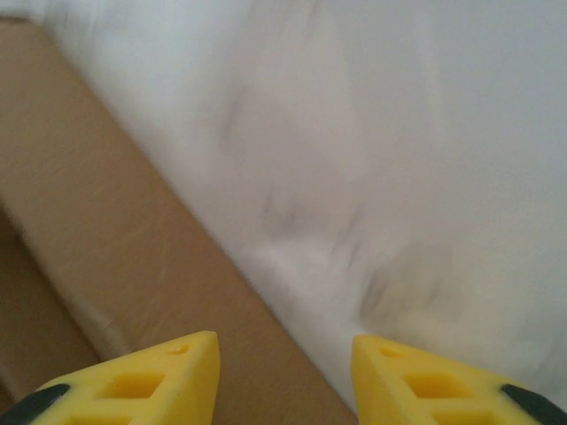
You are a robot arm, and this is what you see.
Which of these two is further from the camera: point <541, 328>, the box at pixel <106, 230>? the box at pixel <106, 230>
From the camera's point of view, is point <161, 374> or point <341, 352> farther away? point <341, 352>
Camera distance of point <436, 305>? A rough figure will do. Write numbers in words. eight centimetres
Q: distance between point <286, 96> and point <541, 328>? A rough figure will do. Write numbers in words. eight centimetres
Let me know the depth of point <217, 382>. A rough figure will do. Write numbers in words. nine centimetres
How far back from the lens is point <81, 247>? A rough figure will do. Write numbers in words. eleven centimetres
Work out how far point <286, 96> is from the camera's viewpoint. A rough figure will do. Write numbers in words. nine centimetres
